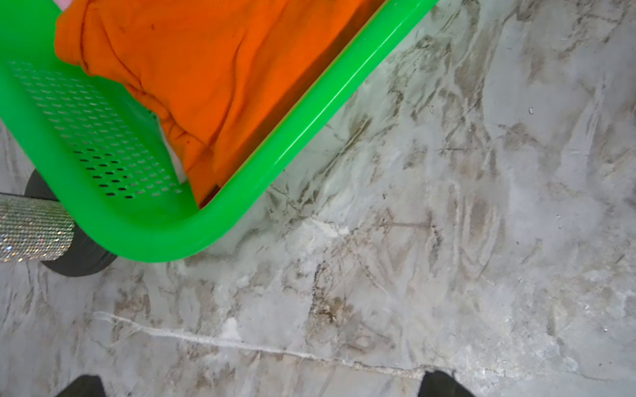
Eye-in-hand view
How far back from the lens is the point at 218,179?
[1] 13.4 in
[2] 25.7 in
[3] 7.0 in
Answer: [3]
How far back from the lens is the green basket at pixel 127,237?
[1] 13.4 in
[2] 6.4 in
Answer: [2]
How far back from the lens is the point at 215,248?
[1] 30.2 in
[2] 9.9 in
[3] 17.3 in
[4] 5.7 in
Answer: [2]
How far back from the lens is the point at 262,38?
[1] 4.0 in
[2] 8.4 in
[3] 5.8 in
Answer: [2]
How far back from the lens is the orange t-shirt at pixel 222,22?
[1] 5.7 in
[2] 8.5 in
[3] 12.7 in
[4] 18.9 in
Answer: [2]
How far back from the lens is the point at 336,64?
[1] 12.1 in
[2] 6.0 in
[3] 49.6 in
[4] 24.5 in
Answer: [2]
